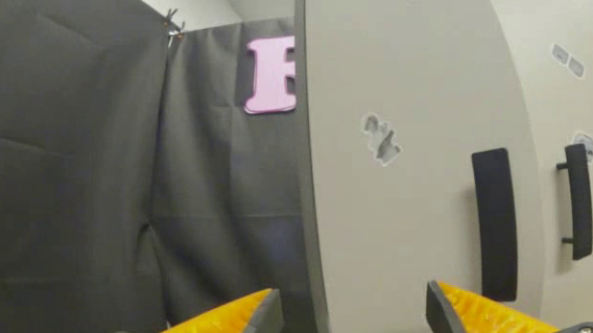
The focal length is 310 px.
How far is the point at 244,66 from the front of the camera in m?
1.118

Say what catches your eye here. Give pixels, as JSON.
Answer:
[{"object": "cabinet", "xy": [467, 168]}]

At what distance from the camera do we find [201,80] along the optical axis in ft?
3.686

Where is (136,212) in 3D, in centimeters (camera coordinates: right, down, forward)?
(-53.6, 18.4, 91.9)

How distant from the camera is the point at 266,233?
36.45 inches

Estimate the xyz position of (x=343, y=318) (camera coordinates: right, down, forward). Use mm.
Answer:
(51, 223, 348)

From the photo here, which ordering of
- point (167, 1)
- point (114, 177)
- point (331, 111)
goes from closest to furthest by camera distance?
1. point (331, 111)
2. point (114, 177)
3. point (167, 1)

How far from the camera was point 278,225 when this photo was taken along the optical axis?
0.924m

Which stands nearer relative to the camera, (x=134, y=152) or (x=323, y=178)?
(x=323, y=178)

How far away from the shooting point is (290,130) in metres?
1.001

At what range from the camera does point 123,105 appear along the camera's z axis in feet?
3.049

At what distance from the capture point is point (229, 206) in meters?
0.963

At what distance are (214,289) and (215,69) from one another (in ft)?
2.979

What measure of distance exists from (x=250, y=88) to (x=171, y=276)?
2.648ft

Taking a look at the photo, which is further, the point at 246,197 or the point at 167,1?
the point at 167,1

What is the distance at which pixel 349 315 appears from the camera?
1.126 feet

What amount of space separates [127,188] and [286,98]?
2.130 ft

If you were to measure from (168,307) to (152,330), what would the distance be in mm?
130
